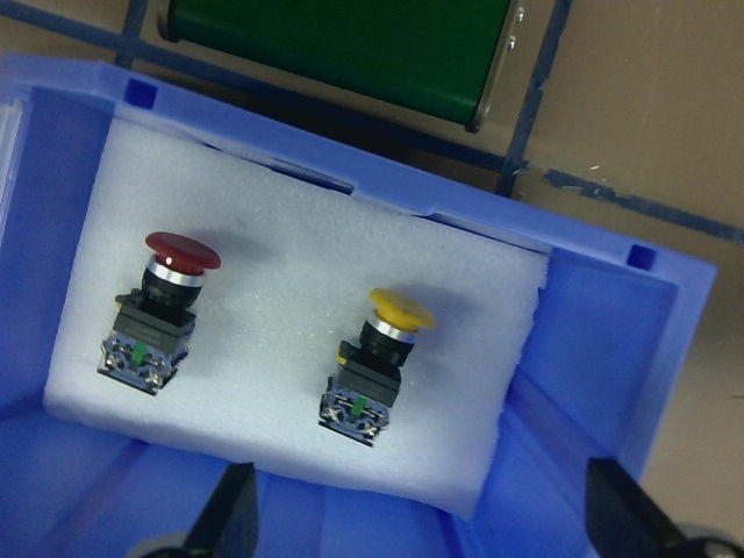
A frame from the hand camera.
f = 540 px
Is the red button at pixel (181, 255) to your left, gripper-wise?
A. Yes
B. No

A

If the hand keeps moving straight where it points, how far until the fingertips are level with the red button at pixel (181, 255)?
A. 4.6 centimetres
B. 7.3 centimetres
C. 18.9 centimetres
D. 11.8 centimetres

D

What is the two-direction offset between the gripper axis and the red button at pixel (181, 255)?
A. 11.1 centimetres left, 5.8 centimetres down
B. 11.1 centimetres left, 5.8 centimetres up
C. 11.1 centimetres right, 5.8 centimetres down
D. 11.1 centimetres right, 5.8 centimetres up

B

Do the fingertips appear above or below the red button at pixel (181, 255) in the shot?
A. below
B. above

A

